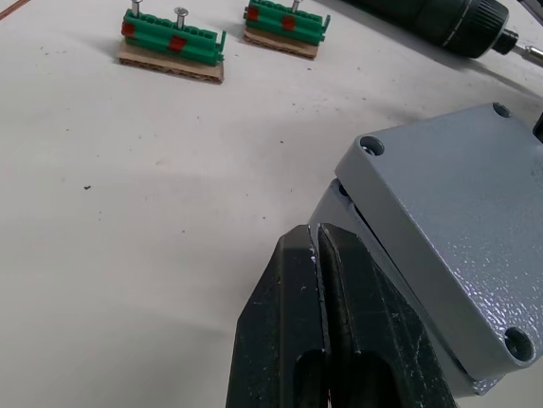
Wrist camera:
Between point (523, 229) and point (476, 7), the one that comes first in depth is point (523, 229).
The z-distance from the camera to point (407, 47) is 24.4 centimeters.
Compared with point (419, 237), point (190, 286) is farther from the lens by 3.1 centimeters.
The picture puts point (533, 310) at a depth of 8.8 centimeters.
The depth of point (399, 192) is 10.0 centimeters.
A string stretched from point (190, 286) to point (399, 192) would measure 7.3 centimeters.
